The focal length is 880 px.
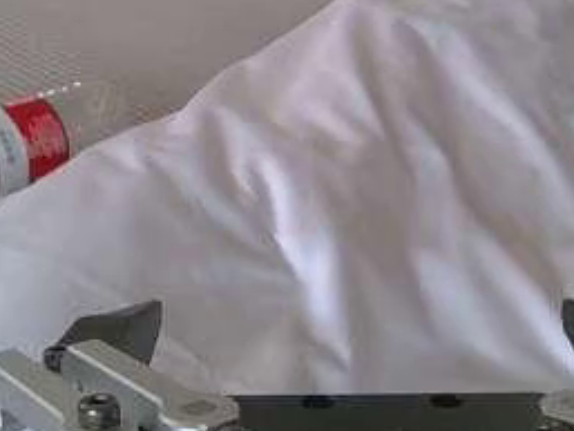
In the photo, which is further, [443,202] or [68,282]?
[443,202]

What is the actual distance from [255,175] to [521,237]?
0.525 feet

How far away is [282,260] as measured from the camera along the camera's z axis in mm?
392

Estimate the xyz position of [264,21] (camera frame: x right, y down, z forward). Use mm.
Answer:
(-25, -221, 989)

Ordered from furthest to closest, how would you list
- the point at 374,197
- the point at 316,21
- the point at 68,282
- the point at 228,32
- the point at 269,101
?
the point at 228,32, the point at 316,21, the point at 269,101, the point at 374,197, the point at 68,282

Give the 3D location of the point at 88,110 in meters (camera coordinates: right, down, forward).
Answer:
(-0.143, -0.076, 0.640)

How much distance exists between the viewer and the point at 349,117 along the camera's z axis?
501 millimetres

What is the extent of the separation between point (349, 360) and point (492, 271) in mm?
119

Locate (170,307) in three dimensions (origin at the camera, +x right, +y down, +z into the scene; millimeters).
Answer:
(-43, 34, 338)

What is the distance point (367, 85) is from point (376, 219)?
0.131 meters

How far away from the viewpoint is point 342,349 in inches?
14.37

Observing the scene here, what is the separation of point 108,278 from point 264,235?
3.32 inches

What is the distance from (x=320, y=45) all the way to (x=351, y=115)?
0.128 metres

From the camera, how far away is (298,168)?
0.436m

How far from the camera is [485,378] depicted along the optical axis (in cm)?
39.5

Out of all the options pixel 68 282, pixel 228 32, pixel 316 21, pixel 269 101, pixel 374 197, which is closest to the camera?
pixel 68 282

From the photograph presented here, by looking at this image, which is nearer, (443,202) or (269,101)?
(443,202)

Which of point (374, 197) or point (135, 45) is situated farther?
point (135, 45)

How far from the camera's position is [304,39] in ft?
2.234

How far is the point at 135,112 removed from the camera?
2.508ft

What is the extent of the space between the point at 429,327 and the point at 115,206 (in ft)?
0.499

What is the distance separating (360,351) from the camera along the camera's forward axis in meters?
0.370

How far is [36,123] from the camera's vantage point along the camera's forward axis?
0.600 meters
